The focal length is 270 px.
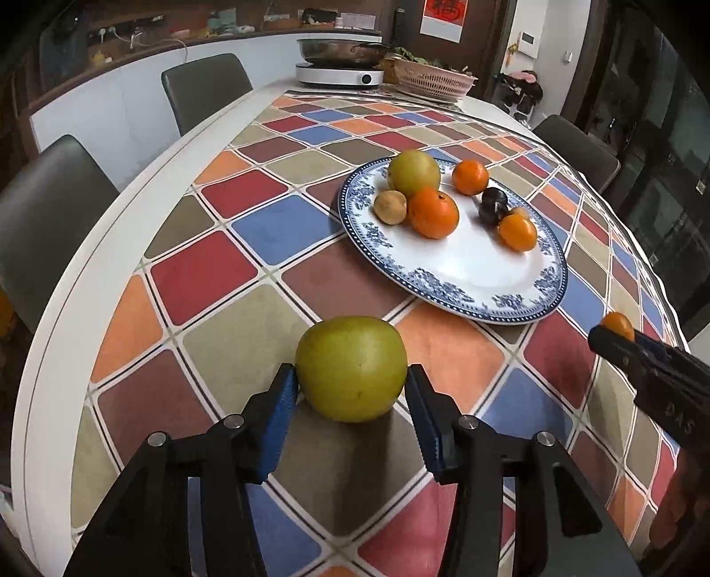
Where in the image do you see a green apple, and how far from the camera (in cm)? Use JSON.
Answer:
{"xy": [352, 369], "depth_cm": 9.7}

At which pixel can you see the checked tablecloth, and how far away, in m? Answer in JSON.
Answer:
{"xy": [231, 311], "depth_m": 0.154}

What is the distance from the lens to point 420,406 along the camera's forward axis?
90mm

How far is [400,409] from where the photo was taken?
13.0 cm

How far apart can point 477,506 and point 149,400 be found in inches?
6.24

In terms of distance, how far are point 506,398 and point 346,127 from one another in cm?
39.4

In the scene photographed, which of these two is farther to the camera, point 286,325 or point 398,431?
point 286,325

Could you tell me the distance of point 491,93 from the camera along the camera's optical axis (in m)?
1.489

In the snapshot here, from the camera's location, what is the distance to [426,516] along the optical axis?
97 mm

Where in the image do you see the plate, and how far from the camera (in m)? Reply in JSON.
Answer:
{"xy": [466, 284], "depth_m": 0.174}

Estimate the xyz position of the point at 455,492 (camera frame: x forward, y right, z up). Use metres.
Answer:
(0.104, 0.051, -0.095)

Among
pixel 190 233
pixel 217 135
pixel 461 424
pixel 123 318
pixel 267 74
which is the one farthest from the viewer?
pixel 267 74

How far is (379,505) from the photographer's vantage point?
0.100 meters

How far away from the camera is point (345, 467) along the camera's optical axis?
0.363ft

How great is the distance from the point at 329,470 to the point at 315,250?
13.9 centimetres

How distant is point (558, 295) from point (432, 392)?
15.7 centimetres

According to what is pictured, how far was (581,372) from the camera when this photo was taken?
0.480 ft

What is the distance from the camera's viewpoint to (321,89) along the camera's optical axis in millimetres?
528

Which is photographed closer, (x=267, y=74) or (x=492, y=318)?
(x=492, y=318)

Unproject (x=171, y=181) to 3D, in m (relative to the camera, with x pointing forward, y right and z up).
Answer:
(0.239, -0.205, 0.137)
